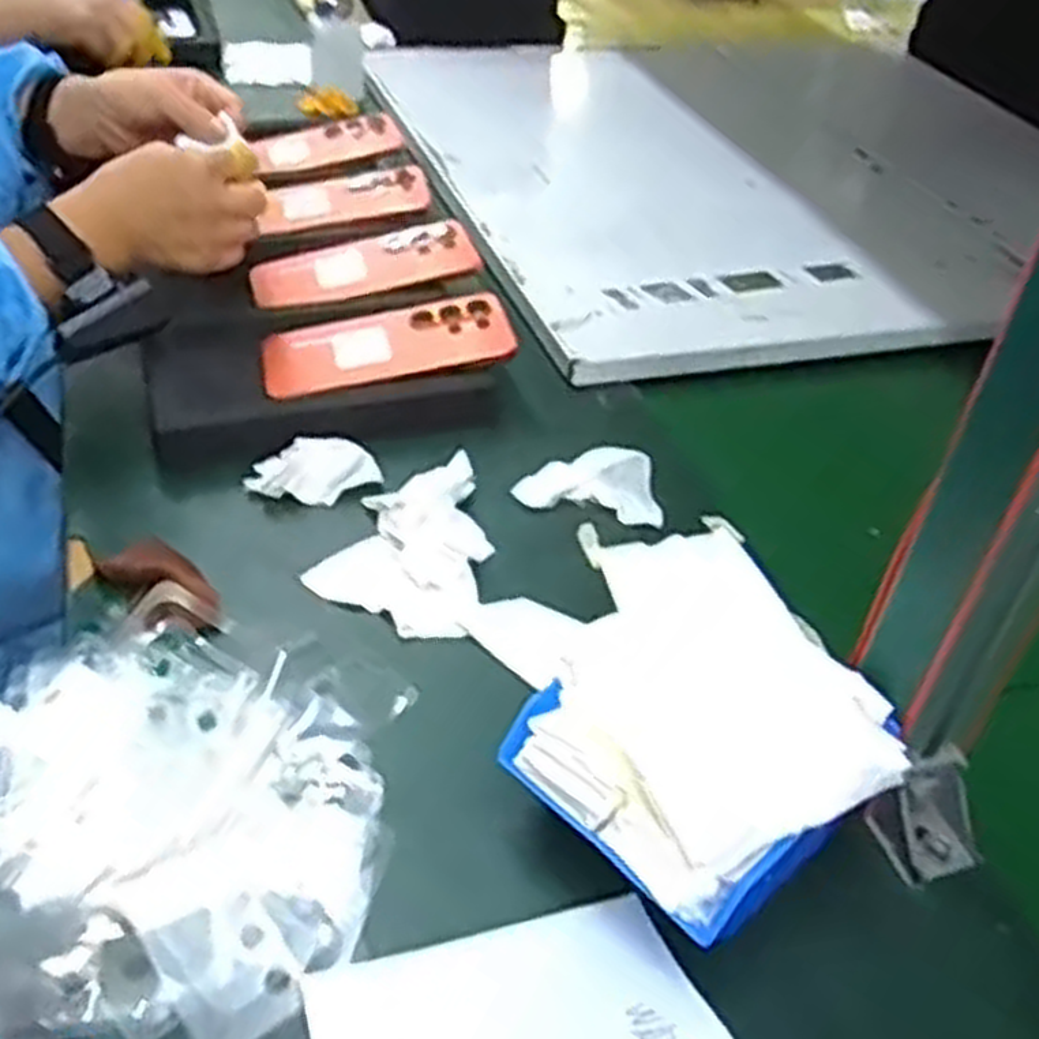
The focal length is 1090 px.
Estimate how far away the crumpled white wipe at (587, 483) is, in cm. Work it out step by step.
Edge pixels: (511, 488), (663, 515)
Physical size ≈ 9.5 cm
Size in pixels = sqrt((663 - 511)^2 + (515 - 488)^2) = 154 px
Depth = focal length * physical size / size in pixels = 1090 * 9.5 / 154 = 67.2 cm
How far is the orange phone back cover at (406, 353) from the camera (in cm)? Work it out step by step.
Edge pixels: (261, 369), (510, 323)
Physical size ≈ 17.3 cm
Size in pixels = sqrt((510 - 261)^2 + (369 - 323)^2) = 253 px
Depth = focal length * physical size / size in pixels = 1090 * 17.3 / 253 = 74.5 cm
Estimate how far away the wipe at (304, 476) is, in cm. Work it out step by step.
Edge pixels: (242, 479), (383, 479)
Physical size ≈ 8.6 cm
Size in pixels = 383 - 242 = 141 px
Depth = focal length * physical size / size in pixels = 1090 * 8.6 / 141 = 66.5 cm
